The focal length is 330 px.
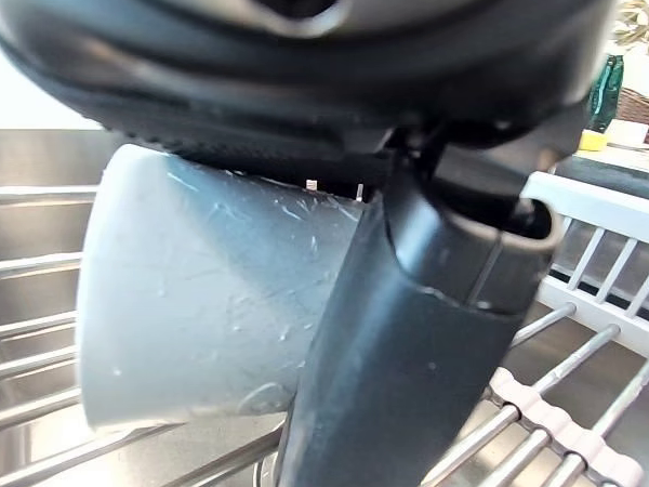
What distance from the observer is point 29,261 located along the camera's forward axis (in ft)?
0.618

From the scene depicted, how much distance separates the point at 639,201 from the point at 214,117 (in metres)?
0.272

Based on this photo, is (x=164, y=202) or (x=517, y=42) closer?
(x=517, y=42)

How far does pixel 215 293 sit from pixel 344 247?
2.9 cm

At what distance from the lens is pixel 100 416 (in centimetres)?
7.2

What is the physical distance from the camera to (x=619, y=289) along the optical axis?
0.208m

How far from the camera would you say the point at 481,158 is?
5.3 cm

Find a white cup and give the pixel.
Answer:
(188,288)

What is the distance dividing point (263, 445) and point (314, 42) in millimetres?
126

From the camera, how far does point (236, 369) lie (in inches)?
2.85

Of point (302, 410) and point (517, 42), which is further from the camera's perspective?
point (302, 410)

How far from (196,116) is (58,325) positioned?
172 mm

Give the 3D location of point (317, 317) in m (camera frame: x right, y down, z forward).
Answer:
(-0.002, 0.016, 0.072)

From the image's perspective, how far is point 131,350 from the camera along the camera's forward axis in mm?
69

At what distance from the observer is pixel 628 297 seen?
0.668 ft

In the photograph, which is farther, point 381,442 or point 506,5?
point 381,442

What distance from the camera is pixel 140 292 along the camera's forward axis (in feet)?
0.222

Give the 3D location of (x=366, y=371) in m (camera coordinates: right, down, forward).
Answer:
(0.008, 0.023, 0.059)
